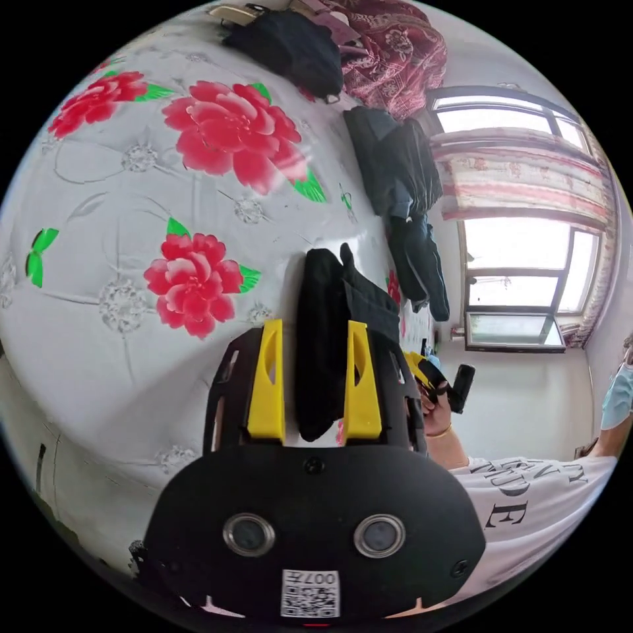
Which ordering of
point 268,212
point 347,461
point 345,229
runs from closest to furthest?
point 347,461
point 268,212
point 345,229

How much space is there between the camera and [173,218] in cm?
9.7

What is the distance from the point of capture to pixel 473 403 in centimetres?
154.9

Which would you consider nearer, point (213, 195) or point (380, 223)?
point (213, 195)

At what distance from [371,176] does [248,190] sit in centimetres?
35.6

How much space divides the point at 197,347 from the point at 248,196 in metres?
0.142

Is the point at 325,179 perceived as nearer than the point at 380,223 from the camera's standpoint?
Yes

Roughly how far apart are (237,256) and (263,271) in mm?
30

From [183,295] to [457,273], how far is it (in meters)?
2.145

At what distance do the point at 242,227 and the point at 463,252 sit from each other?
6.665ft

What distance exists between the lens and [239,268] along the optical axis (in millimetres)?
145

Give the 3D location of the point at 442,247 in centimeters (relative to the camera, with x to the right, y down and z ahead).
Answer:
(117.1, -69.3, 144.4)

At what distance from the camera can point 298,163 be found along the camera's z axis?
19.5 cm

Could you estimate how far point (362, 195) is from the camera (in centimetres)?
35.8

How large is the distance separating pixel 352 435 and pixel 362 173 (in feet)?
1.677

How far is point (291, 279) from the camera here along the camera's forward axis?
0.640 ft

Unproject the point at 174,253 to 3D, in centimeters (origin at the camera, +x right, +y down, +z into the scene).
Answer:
(-10.1, -4.7, 10.1)

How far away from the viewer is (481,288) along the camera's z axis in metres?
1.752

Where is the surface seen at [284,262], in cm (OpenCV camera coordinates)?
(-3.6, -6.2, 18.7)

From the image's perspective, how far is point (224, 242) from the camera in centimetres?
13.3

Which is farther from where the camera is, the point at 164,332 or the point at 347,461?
the point at 164,332

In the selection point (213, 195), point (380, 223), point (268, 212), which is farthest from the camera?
point (380, 223)

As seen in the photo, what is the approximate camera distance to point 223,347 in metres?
0.134
